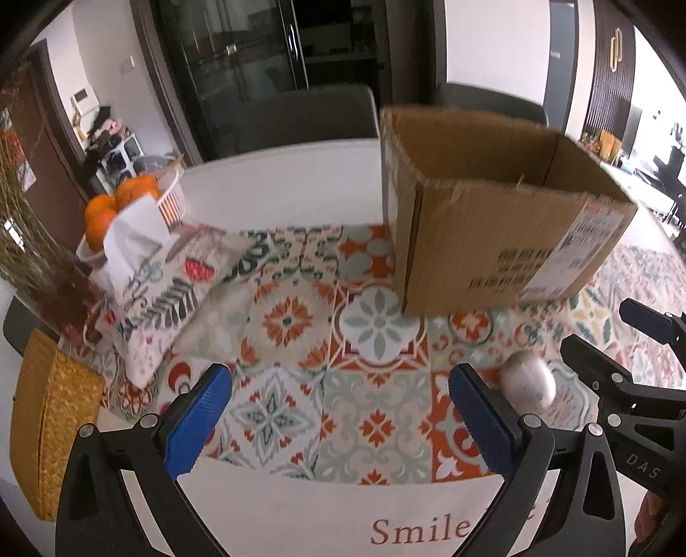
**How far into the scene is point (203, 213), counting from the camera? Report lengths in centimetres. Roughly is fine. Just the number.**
41

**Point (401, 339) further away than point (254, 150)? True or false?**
false

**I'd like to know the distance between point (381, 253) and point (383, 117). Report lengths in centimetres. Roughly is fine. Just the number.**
15

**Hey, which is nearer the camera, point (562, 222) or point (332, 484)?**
point (562, 222)

